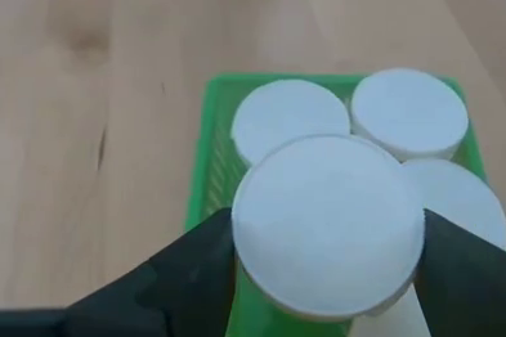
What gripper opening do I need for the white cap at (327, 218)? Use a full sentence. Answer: Measured across, the white cap at (327, 218) comes to 43 mm.
